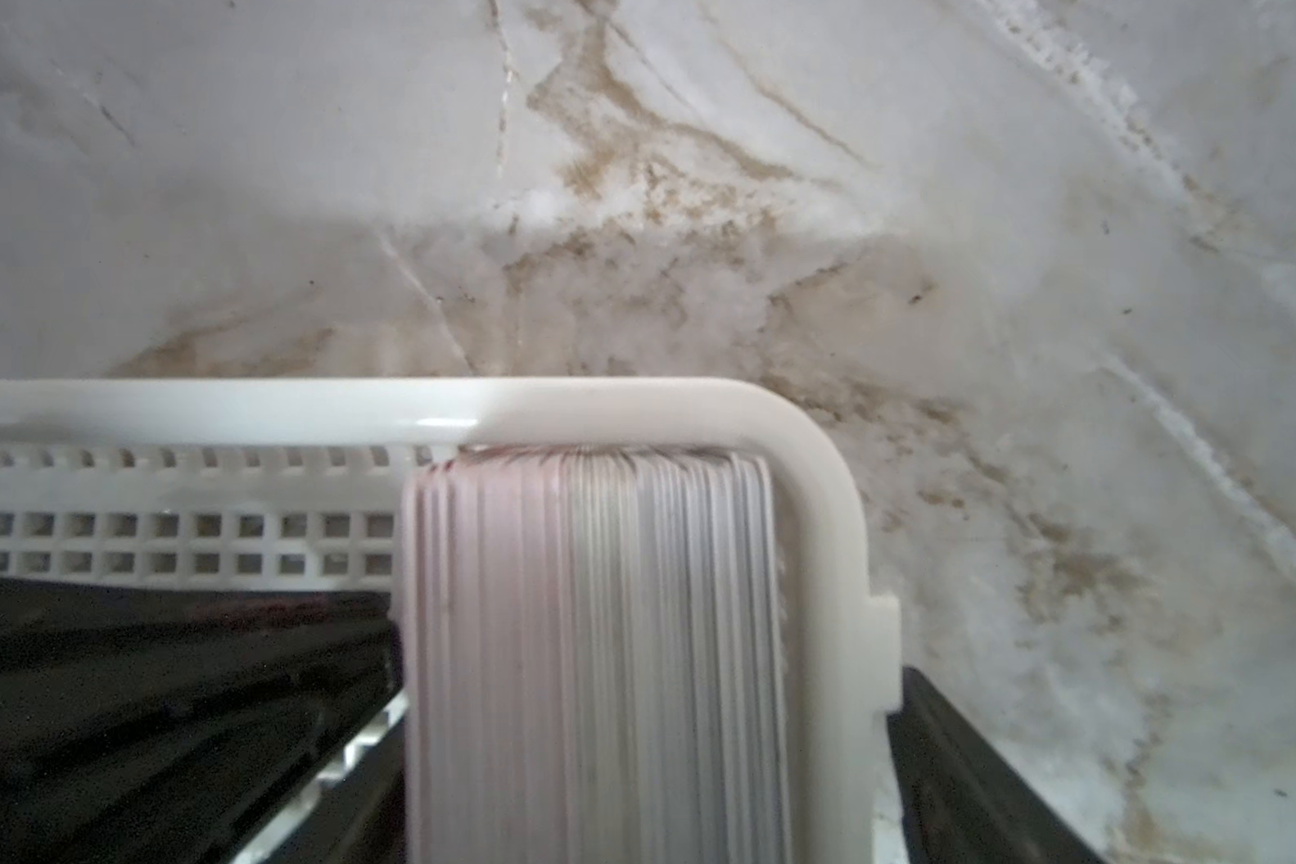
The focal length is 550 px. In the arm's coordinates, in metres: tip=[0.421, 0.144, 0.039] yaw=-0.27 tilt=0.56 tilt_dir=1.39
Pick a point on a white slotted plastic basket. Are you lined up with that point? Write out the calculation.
White slotted plastic basket: at (220, 526)
Where the gripper would land: (684, 703)
Gap right in the image ≈ -0.097 m
Gap up in the image ≈ 0.025 m
Image right, in the arm's axes = (cos(yaw), sin(yaw)) = (cos(-0.27), sin(-0.27)) = (0.964, -0.267)
Image up, in the arm's axes = (-sin(yaw), cos(yaw)) = (0.267, 0.964)
Move = gap right × image right + gap up × image up = -0.097 × (0.964, -0.267) + 0.025 × (0.267, 0.964) = (-0.087, 0.050) m
Goal = tip + move = (0.421, 0.144) + (-0.087, 0.050) = (0.334, 0.194) m
Distance to move = √((-0.087)² + 0.050²) = 0.100 m
Lined up (within 0.02 m)? 0.100 ≥ 0.02, so no
